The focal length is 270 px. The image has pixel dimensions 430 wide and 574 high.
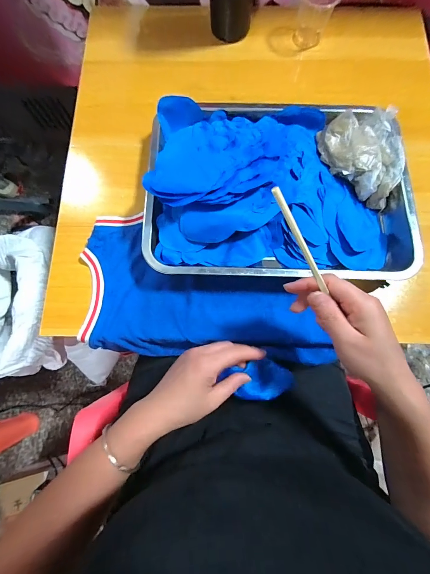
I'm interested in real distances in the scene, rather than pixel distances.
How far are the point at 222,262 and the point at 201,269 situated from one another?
0.117 ft

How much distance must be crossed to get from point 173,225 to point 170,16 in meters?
0.488

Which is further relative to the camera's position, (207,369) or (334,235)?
(334,235)

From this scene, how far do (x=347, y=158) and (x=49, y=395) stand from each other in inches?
38.81

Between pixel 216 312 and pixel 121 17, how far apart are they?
0.623 m

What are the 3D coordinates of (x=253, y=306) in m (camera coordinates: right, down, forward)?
(0.052, 0.026, 0.370)

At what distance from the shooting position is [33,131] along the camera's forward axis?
1.077 m

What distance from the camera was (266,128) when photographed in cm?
38.5

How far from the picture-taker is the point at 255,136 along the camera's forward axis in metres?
0.377

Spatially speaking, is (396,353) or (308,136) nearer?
(396,353)

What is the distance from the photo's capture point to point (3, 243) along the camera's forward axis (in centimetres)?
60.3

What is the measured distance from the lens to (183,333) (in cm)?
36.1

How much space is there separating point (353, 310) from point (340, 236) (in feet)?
0.552

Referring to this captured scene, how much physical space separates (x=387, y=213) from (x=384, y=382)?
0.273m

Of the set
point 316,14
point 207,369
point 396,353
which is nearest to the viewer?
point 396,353

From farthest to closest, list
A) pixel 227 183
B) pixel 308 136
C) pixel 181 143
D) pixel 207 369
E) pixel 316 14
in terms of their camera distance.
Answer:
pixel 316 14 > pixel 308 136 > pixel 181 143 > pixel 227 183 > pixel 207 369

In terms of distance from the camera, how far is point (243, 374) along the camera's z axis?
1.048 feet

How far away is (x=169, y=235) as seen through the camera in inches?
14.09

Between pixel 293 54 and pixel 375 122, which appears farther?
pixel 293 54

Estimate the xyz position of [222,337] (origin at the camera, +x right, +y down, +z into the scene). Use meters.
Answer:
(0.011, 0.068, 0.365)

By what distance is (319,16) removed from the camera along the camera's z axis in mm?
496

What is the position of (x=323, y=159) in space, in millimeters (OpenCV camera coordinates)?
(168, -196, 422)

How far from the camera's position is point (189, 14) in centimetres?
53.9
